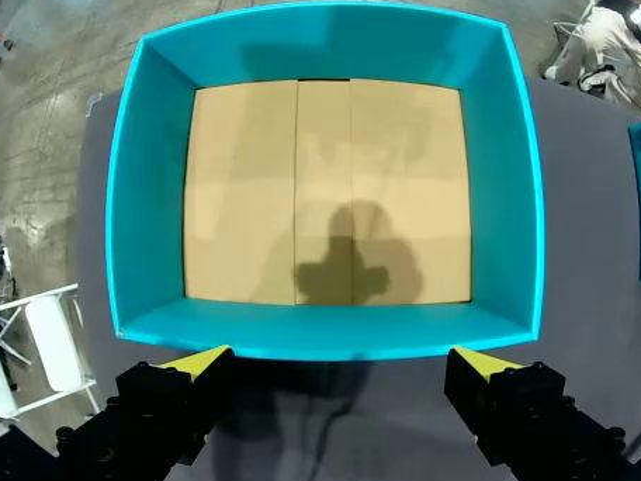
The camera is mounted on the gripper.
Q: How far is point x=557, y=75 from where the picture was taken? I need it in meters.
A: Close to 0.930 meters.
Q: How far is point x=367, y=214 from where the picture was taken? I need it in meters.
A: Close to 0.335 meters.
Q: How far is point x=280, y=404 from where the picture was taken? I need it in meters.
A: Close to 0.349 meters.
